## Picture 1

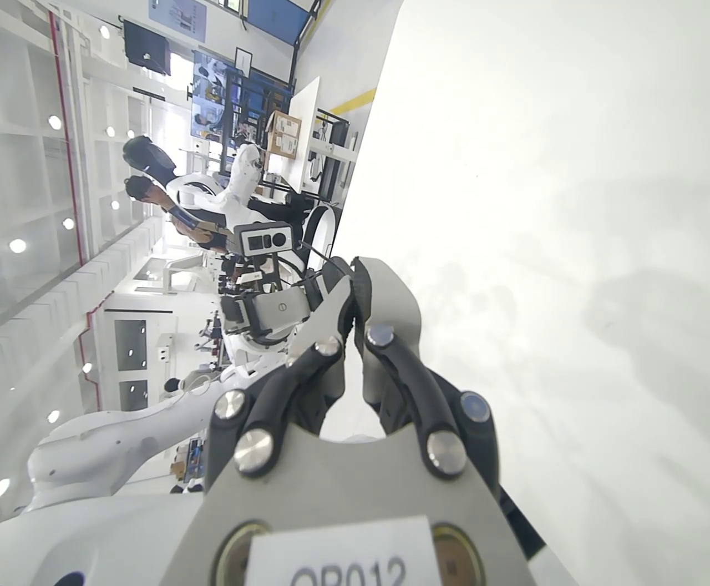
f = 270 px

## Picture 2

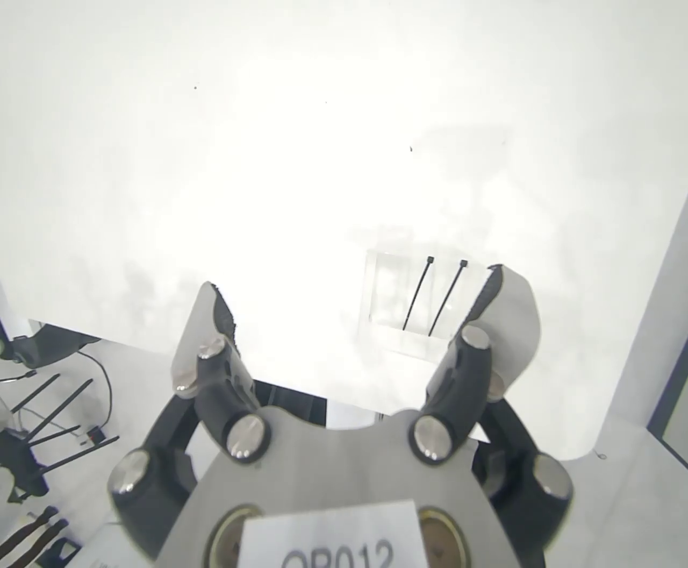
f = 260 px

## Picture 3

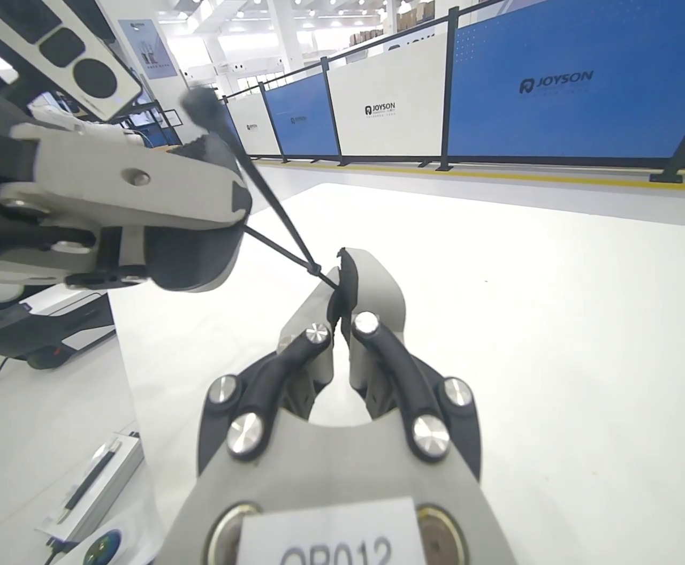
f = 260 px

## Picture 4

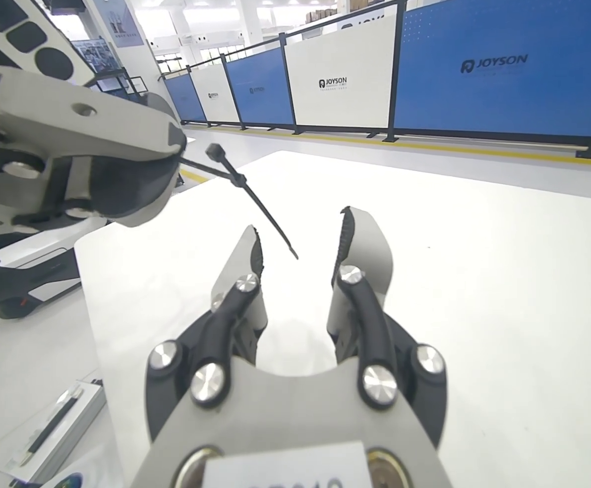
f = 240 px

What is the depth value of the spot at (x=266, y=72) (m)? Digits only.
2.659
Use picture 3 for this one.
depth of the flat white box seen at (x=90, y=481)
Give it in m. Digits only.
0.744
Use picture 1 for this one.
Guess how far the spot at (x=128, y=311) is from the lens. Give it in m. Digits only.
4.636
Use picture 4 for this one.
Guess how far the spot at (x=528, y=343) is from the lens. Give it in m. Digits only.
0.193
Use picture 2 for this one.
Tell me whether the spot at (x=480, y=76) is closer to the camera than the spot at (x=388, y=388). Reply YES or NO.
YES
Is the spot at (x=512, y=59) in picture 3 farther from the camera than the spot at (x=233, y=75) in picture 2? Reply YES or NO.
YES
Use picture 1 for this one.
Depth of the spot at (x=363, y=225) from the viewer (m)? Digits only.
0.532
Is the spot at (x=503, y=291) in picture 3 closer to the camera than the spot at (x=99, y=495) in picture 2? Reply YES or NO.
YES
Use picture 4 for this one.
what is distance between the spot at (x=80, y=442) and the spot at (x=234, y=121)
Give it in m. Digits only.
3.833
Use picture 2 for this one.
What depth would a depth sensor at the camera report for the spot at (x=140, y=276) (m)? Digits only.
0.360
